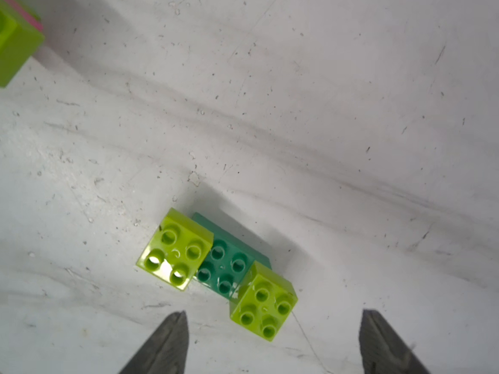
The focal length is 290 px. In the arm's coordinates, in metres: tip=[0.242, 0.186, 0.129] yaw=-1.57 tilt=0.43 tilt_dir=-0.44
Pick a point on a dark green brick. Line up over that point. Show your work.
Dark green brick: at (226, 263)
Spot straight below the gripper: (245, 229)
Offset right in the image: about -0.014 m
Offset up in the image: about -0.016 m
Image right, in the arm's axes = (cos(yaw), sin(yaw)) = (cos(-1.57), sin(-1.57)) = (0.001, -1.000)
Image up, in the arm's axes = (-sin(yaw), cos(yaw)) = (1.000, 0.001)
Move = offset right * image right + offset up * image up = -0.014 * (0.001, -1.000) + (-0.016) * (1.000, 0.001) = (-0.016, 0.014) m
Target = tip + move = (0.242, 0.186) + (-0.016, 0.014) = (0.226, 0.200) m
Distance to move = sqrt((-0.016)^2 + 0.014^2) = 0.021 m
Already lined up (within 0.02 m)? 0.021 >= 0.02, so no
